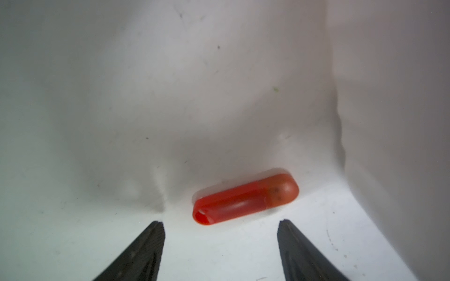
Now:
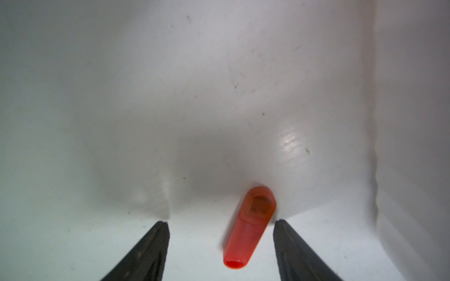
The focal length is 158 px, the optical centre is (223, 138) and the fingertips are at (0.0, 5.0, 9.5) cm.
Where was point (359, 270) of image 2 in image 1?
[350, 225]
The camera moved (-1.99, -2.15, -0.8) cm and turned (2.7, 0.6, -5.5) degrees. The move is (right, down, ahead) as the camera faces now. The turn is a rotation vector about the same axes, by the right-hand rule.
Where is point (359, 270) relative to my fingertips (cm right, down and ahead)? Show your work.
Same point in image 1: (350, 225)
Lens distortion: small, but non-square pixels can throw off triangulation
Depth by eye ≈ 11.5 cm
Right of the camera ≈ 10.0 cm
Down from the camera ≈ 9.0 cm
From the fingertips = (right, down, depth) − fingertips = (10.0, 9.0, 11.5) − (0.0, 5.0, 9.5) = (10.0, 4.0, 2.0) cm
Between the fingers? no
